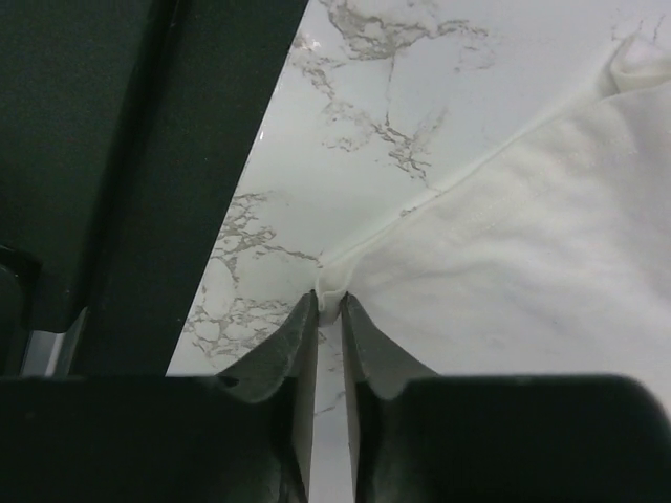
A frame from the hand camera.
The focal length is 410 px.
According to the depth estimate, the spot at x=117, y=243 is 15 centimeters from the camera.
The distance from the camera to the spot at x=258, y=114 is 13 centimeters.
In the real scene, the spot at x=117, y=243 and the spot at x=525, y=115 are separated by 15 centimeters, point to point.
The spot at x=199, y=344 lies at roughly 15 centimeters from the camera.
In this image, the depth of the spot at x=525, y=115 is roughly 14 centimeters.
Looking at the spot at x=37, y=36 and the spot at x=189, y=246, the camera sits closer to the spot at x=37, y=36.
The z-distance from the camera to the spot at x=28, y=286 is 13 centimeters.
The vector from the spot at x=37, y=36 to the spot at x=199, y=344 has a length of 11 centimeters.
